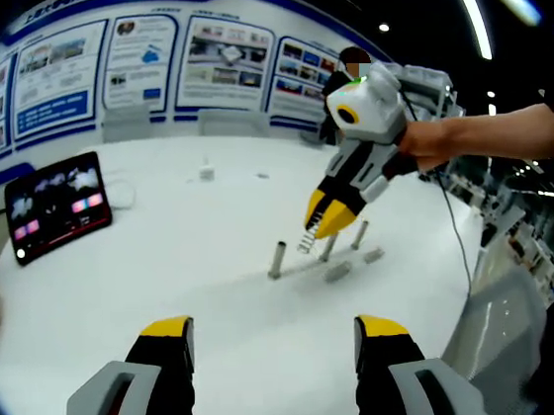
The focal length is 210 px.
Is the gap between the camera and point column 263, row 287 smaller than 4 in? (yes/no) No.
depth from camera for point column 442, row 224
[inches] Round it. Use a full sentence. From where the picture was taken, point column 442, row 224 is about 24 in away.
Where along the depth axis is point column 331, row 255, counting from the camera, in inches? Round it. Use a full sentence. Relative to the camera, point column 331, row 255 sits at a depth of 13 in.
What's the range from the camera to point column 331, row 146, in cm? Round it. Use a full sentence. Point column 331, row 146 has a depth from the camera of 143 cm.
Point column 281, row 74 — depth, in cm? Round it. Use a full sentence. Point column 281, row 74 is at a depth of 207 cm.
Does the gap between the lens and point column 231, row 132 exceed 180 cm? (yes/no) No.
